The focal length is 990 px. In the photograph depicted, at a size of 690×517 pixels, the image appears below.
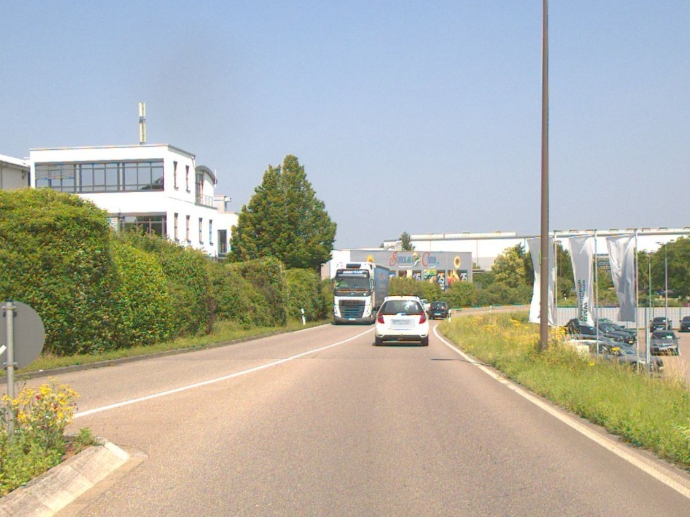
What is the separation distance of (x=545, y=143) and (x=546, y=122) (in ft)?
1.20

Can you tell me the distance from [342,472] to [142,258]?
23.0 m

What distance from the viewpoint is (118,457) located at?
879 cm

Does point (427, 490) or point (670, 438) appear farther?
point (670, 438)

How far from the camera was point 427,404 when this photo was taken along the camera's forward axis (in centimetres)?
1388

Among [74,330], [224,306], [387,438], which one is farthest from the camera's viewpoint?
[224,306]

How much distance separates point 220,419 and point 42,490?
16.2 feet

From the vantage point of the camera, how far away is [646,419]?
34.5ft

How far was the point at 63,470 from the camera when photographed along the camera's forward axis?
7.62m

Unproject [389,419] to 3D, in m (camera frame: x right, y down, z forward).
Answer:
(0.53, 1.86, 11.96)

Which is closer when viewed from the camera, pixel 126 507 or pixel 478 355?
pixel 126 507

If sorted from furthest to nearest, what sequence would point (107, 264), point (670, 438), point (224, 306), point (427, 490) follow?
point (224, 306) > point (107, 264) > point (670, 438) > point (427, 490)

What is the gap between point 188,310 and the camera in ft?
111

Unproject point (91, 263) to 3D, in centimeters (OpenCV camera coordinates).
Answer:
(-624, 11, 2455)

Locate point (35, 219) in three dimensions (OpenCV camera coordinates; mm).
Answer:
(-7298, -877, 23496)

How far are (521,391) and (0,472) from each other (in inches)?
404

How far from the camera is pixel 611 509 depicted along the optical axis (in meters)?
7.02

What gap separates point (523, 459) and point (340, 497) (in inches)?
96.7

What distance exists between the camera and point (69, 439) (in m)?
9.49

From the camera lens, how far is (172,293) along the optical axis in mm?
33418

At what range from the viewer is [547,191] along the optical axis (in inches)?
741

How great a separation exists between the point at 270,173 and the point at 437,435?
58.9m

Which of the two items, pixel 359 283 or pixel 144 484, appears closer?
pixel 144 484
